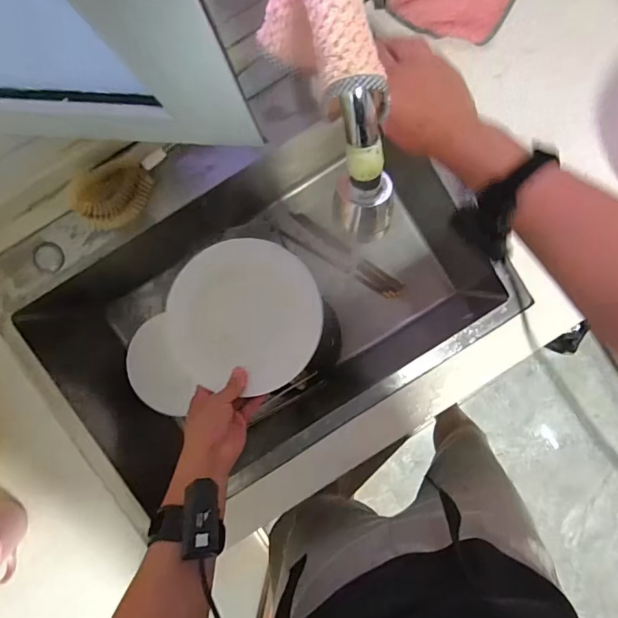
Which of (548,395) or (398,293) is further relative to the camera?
(548,395)

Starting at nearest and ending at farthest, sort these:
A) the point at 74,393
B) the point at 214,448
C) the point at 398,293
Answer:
the point at 214,448 → the point at 74,393 → the point at 398,293

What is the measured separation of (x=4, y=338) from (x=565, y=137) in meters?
0.822

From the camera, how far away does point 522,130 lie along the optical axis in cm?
58.4

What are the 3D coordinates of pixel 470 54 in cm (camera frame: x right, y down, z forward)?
(22.6, -35.5, 58.7)

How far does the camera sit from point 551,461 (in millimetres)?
1431

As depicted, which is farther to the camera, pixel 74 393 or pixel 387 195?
pixel 74 393

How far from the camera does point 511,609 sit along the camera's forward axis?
0.980 feet

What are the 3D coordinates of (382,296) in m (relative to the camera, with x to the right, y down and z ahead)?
(0.142, -0.022, 0.811)

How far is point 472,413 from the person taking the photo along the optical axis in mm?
1468

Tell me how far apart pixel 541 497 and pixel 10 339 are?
158.0 cm

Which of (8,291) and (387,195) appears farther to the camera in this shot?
(8,291)

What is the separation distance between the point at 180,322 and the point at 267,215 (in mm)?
282

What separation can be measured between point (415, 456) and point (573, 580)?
72.1 cm

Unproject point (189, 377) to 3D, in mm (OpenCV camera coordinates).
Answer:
(-167, 98, 643)

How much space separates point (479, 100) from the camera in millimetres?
590

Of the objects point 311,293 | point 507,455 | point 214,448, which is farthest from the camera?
point 507,455

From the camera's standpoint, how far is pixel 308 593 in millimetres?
574

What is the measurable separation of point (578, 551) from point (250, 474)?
1.436 m

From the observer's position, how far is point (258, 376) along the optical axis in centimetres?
60.8

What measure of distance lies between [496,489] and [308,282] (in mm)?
438

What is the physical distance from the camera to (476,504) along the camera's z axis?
0.637 m

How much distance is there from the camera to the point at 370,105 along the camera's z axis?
0.927 ft
